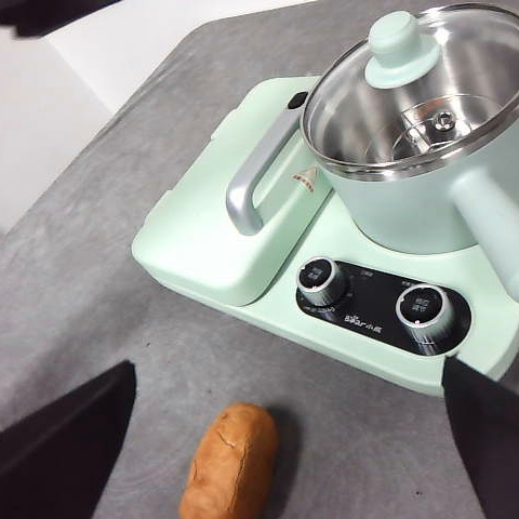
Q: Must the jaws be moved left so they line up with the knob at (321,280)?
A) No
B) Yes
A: A)
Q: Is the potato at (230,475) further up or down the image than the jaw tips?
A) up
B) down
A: B)
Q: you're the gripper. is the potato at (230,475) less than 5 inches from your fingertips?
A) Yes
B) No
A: B)
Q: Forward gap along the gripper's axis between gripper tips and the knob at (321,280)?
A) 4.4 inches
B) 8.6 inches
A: B)
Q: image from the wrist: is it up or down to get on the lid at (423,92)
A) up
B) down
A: A)
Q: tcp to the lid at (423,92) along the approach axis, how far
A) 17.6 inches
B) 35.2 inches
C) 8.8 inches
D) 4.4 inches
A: C)
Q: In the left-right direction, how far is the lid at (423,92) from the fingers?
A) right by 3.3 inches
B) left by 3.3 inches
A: A)
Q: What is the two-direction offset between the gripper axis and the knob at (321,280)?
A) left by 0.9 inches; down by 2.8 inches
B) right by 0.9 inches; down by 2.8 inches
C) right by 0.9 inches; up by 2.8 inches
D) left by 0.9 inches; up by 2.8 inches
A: B)
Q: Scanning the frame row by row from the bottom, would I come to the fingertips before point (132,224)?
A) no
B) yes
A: B)
